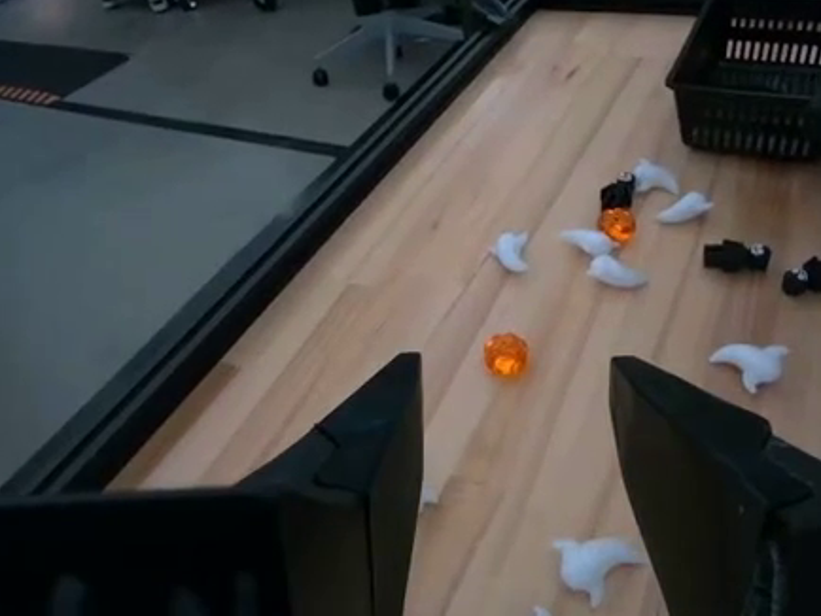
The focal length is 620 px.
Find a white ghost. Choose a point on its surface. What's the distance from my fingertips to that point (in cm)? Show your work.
Where the fingertips would meet: at (545, 388), depth ≈ 11.0 cm
White ghost: at (594, 556), depth ≈ 23.7 cm
Ahead = object depth − fingertip depth = 23.7 − 11.0 = 12.7 cm
Right of the fingertips ≈ 3.1 cm
Down from the fingertips ≈ 8.8 cm
Total distance = √(ahead² + right² + down²) = √(12.7² + 3.1² + 8.8²) = 15.8 cm
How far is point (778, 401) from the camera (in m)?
0.279
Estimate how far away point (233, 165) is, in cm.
218.5
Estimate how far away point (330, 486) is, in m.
0.061
